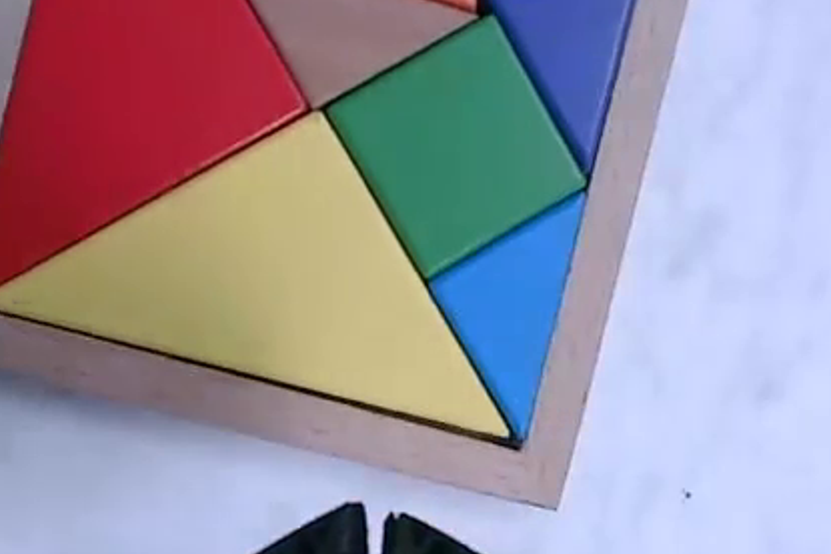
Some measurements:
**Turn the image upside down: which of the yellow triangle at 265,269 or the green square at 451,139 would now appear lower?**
The green square.

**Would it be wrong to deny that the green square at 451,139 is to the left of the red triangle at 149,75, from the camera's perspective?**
No.

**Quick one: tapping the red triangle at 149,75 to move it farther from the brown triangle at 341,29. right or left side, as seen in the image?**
Right.

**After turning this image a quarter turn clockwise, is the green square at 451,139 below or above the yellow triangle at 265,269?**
Below.

